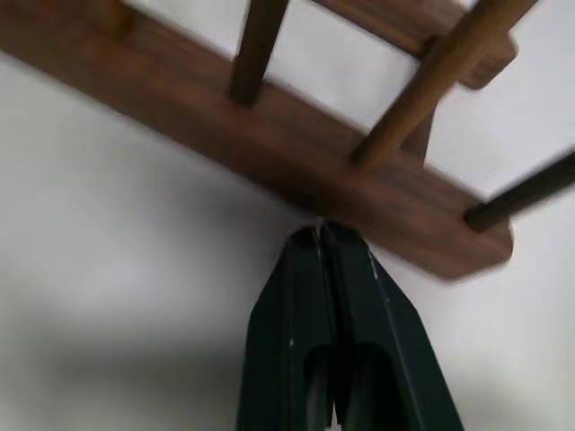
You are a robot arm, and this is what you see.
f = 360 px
Question: How far does the point at 273,207 lie from the point of view of this shot (cm)?
Answer: 10.2

Question: For the log: distance between the point at 207,142 and the point at 259,105 (cm)?
Answer: 1.7

Question: How far does the camera sit from the point at 123,38 (cm)?
Answer: 8.9

Question: camera to the point at 227,208 distance pls
In cm, please.
Answer: 9.9

Question: What is the depth value of the point at 259,105 (cm)?
Answer: 9.3

